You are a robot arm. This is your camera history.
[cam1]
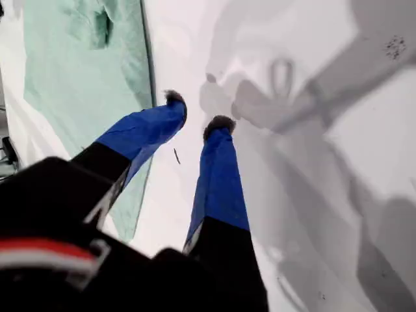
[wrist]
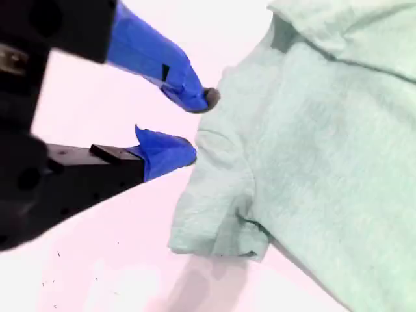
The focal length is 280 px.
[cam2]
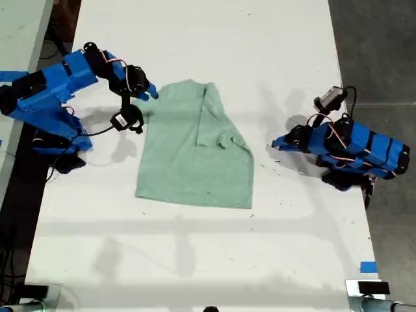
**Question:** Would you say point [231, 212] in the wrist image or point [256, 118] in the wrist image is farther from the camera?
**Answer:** point [256, 118] in the wrist image

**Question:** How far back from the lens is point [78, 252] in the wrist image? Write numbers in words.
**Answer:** twenty-five centimetres

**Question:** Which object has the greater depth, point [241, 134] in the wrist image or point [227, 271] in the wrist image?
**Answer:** point [241, 134] in the wrist image

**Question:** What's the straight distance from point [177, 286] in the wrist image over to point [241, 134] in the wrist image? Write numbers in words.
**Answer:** thirteen centimetres

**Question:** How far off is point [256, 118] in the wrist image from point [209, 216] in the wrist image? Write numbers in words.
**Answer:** nine centimetres

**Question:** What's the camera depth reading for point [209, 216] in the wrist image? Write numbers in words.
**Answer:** nineteen centimetres

